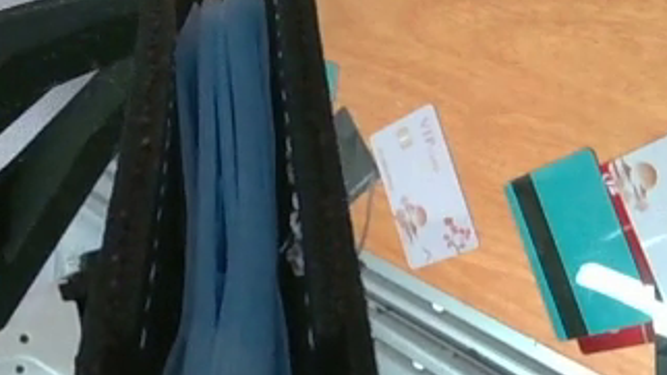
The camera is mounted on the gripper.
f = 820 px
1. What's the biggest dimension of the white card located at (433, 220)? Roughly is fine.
Approx. 8 cm.
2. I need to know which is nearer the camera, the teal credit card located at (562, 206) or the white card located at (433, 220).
The teal credit card.
